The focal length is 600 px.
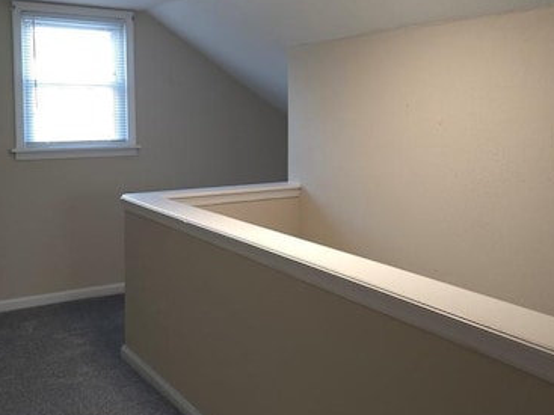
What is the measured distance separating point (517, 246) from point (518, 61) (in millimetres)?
831

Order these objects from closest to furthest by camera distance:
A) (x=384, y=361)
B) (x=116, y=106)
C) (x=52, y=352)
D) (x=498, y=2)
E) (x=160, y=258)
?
1. (x=384, y=361)
2. (x=498, y=2)
3. (x=160, y=258)
4. (x=52, y=352)
5. (x=116, y=106)

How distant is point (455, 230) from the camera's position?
9.76 feet

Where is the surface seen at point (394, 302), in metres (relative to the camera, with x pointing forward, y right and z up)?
(1.54, 0.30, -0.24)

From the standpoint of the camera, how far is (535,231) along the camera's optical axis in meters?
2.60

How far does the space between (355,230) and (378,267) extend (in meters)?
1.86

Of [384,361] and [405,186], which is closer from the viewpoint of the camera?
[384,361]

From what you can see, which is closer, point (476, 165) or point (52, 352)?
point (476, 165)

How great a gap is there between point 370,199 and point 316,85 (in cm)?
85

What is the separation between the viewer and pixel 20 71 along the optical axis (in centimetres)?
413

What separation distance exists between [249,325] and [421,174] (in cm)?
136

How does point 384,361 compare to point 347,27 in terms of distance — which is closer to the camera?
point 384,361

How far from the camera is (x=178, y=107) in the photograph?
4777 mm

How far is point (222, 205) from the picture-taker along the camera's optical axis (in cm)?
354

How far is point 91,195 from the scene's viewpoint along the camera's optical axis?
4.54m

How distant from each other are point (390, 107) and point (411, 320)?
1.96 metres

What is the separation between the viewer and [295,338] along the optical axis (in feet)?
6.51

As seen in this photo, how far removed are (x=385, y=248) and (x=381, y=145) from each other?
0.58 m

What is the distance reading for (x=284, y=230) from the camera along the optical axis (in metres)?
3.97

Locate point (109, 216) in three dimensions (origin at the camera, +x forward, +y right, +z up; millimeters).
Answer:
(4640, -1258, -59)

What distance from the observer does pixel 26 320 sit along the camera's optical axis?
4.12 m

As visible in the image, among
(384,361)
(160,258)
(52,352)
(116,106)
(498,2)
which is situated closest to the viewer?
(384,361)

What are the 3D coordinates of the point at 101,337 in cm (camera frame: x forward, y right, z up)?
(381, -106, -78)
